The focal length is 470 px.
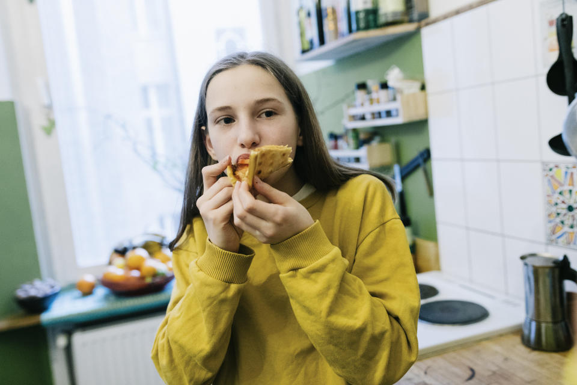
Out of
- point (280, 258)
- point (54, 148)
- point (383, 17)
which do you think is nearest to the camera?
point (280, 258)

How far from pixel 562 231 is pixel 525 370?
0.42 metres

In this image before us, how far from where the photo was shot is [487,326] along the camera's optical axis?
131cm

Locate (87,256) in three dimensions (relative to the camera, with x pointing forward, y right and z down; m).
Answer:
(2.42, -1.05, 0.33)

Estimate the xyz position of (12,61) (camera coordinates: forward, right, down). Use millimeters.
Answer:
(2223, -1318, -624)

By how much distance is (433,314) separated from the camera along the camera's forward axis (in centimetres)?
142

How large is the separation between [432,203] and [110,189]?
159cm

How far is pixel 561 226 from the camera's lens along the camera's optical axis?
130 centimetres

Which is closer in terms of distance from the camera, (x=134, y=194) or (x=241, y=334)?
(x=241, y=334)

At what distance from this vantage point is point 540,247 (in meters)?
1.37

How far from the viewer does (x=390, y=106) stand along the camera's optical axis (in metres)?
1.77

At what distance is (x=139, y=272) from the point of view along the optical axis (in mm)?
2082

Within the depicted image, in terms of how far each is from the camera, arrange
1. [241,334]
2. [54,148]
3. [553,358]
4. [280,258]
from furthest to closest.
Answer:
[54,148]
[553,358]
[241,334]
[280,258]

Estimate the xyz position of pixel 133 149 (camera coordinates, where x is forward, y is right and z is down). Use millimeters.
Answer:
(2406, -800, -222)

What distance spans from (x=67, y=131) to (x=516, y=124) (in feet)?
6.62

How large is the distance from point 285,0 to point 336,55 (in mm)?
731

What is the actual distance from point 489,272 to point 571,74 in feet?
2.40

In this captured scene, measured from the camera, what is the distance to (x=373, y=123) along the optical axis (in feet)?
6.27

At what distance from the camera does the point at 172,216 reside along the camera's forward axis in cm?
251

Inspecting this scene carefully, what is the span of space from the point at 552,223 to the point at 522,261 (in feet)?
0.58

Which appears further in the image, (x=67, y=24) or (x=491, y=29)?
(x=67, y=24)

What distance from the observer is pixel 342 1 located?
185 centimetres

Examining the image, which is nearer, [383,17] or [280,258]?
[280,258]
